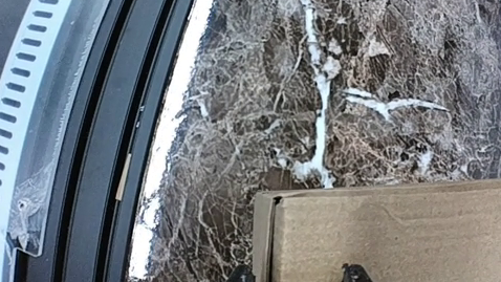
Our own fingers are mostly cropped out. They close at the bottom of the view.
Check whether the end effector's approach axis comes within 0.87 inches of the box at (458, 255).
1: Yes
2: No
-> 2: No
I'd like the distance from the camera to the box.
1: 2 inches
2: 1 inch
3: 4 inches
-> 3: 4 inches
If the end effector travels 10 inches straight along where it's pointed, does it stop short of the white perforated strip?
1: No
2: Yes
-> 1: No
The white perforated strip left of the gripper?
1: No
2: Yes
-> 2: Yes
